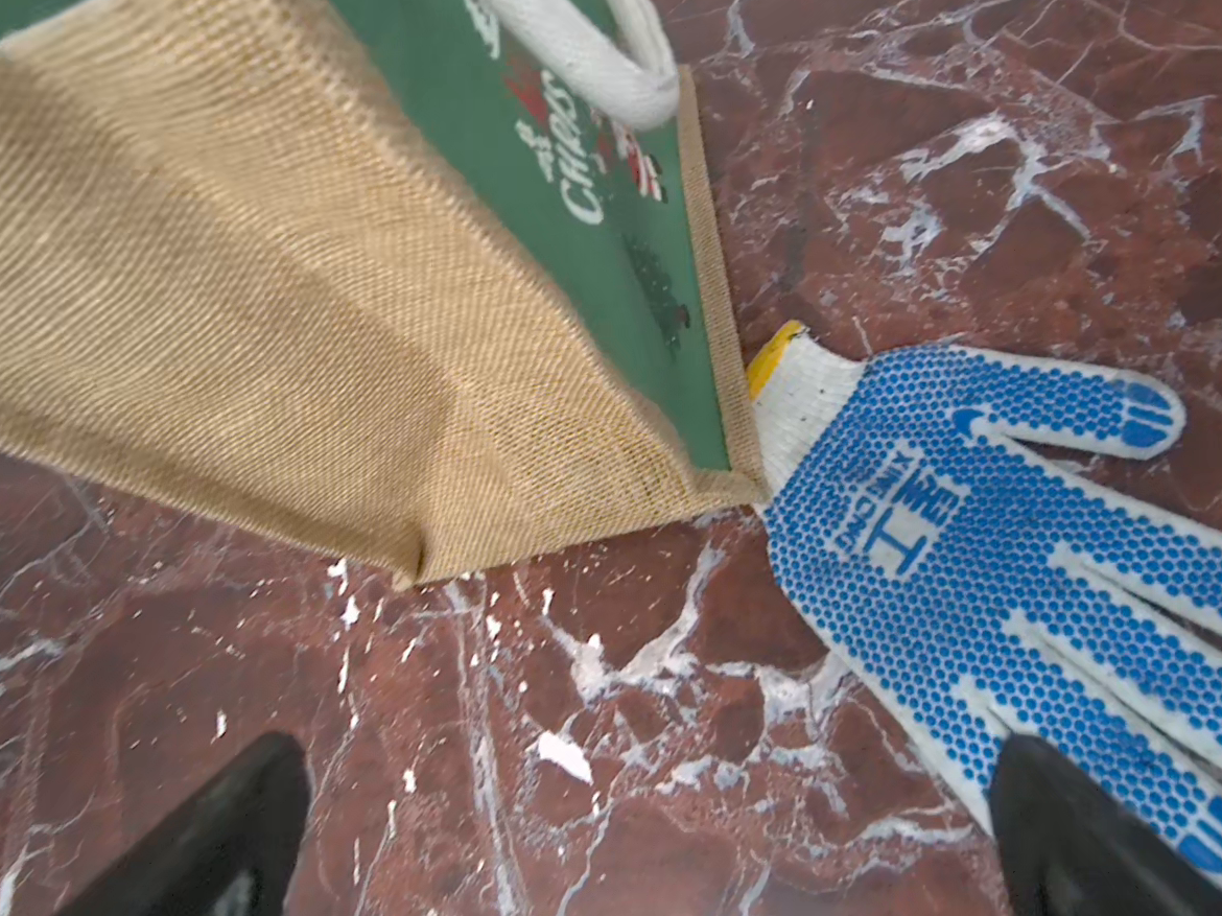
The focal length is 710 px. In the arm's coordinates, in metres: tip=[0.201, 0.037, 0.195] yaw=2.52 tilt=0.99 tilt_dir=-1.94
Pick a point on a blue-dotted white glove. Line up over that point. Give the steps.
Blue-dotted white glove: at (974, 573)
Going straight down, the gripper lands at: (836, 761)
Gap right in the picture ≈ 0.057 m
Gap up in the picture ≈ 0.057 m
Picture right, in the arm's axes = (cos(yaw), sin(yaw)) = (cos(2.52), sin(2.52)) = (-0.813, 0.582)
Picture up, in the arm's axes = (-sin(yaw), cos(yaw)) = (-0.582, -0.813)
Move = gap right * picture right + gap up * picture up = 0.057 * (-0.813, 0.582) + 0.057 * (-0.582, -0.813) = (-0.080, -0.013) m
Goal = tip + move = (0.201, 0.037) + (-0.080, -0.013) = (0.121, 0.024) m
Length of the move = sqrt((-0.080)^2 + (-0.013)^2) = 0.081 m
Lined up already (within 0.02 m)? 0.081 >= 0.02, so no
